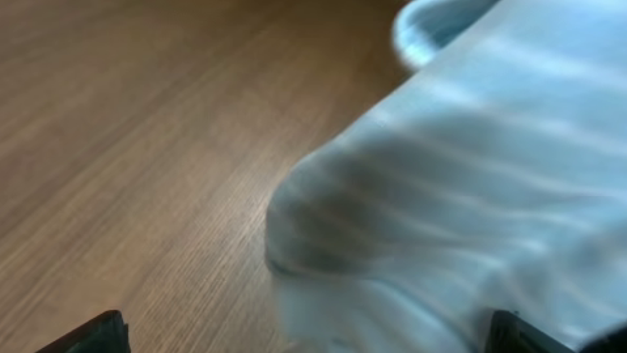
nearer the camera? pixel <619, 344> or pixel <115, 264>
pixel <115, 264>
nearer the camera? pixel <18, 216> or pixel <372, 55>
pixel <18, 216>
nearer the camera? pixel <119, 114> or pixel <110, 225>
pixel <110, 225>
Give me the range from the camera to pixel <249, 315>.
33.9 cm
